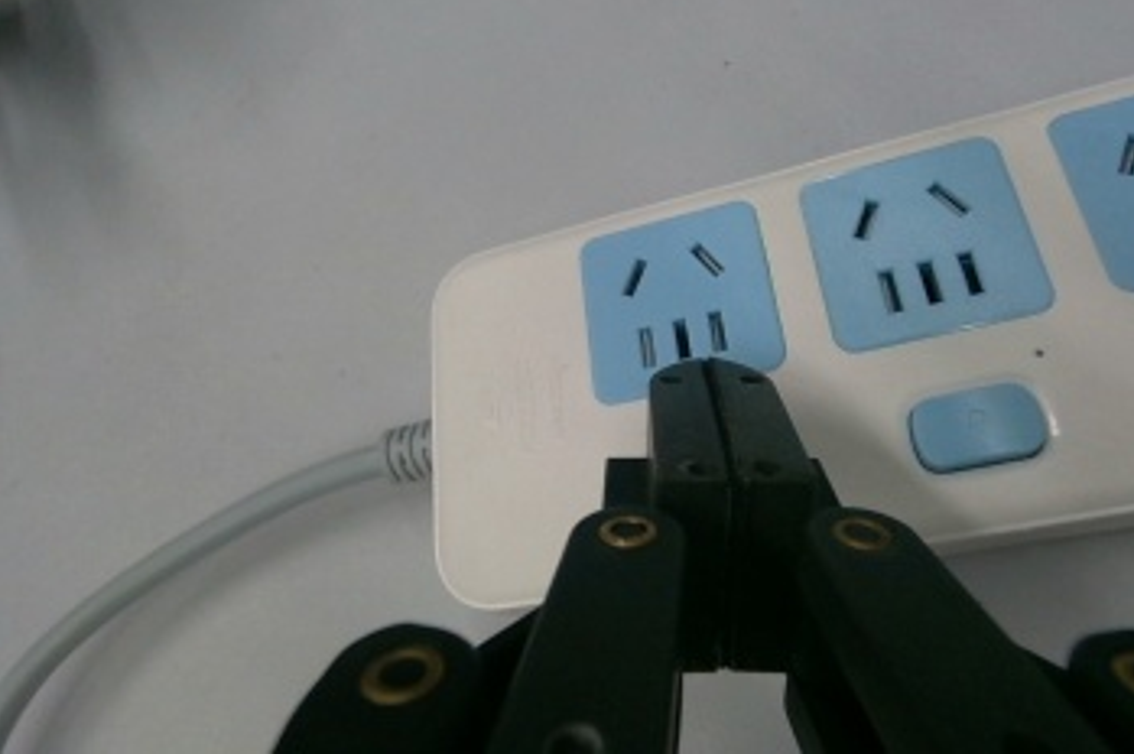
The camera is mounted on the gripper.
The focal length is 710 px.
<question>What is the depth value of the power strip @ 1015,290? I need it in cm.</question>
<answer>11.1 cm</answer>
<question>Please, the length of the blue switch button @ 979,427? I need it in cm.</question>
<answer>1.8 cm</answer>
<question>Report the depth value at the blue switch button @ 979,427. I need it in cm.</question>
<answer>10.5 cm</answer>
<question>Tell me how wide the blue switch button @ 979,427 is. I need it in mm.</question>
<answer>11 mm</answer>
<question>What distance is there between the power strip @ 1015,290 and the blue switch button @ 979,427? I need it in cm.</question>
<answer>2.4 cm</answer>
